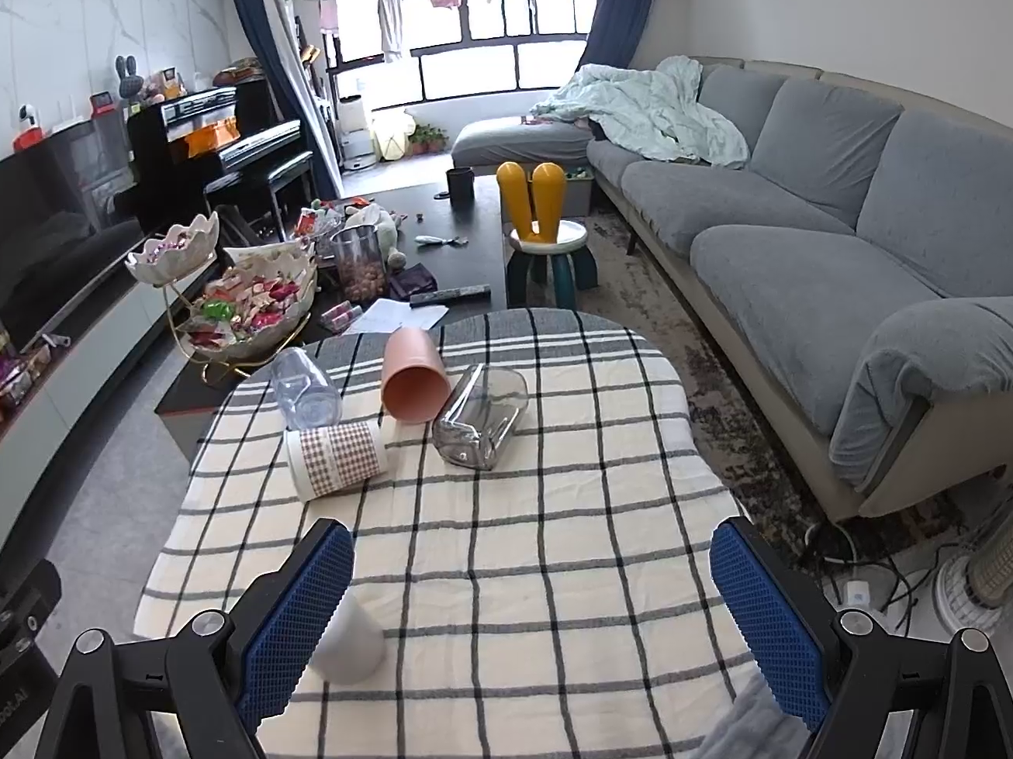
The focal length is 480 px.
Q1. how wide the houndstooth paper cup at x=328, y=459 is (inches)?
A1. 2.3 inches

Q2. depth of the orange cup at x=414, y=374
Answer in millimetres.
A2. 498 millimetres

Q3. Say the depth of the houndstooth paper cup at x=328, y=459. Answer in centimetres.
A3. 39.8 centimetres

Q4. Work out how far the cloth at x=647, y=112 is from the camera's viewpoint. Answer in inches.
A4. 77.9 inches

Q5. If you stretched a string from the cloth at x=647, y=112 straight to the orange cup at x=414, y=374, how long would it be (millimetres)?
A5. 2111 millimetres

